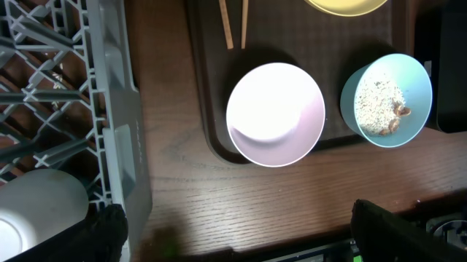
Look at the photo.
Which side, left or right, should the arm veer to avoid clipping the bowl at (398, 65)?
left
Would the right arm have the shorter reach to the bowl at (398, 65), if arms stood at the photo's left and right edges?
yes
